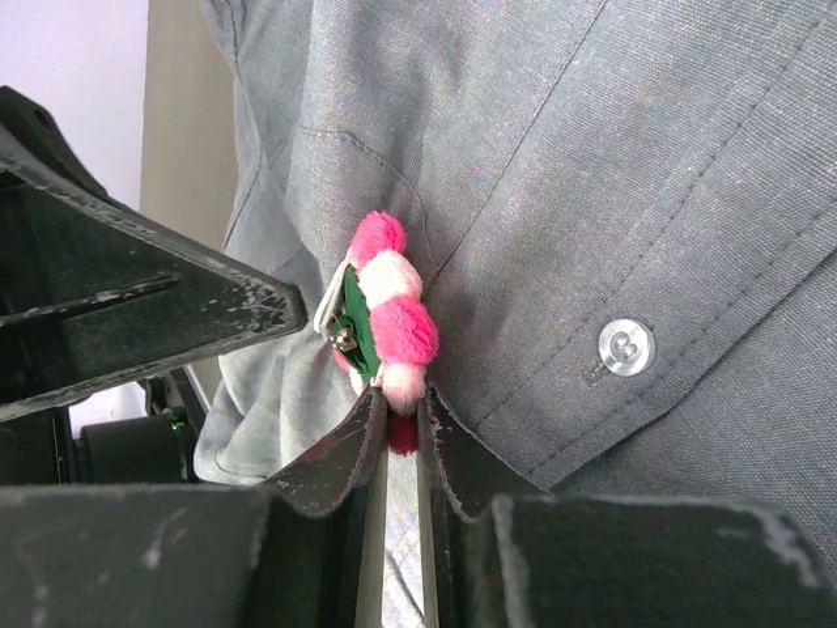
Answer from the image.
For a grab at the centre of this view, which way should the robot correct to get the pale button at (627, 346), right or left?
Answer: right
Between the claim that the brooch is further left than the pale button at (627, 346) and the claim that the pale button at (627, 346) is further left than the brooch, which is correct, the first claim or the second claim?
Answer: the first claim
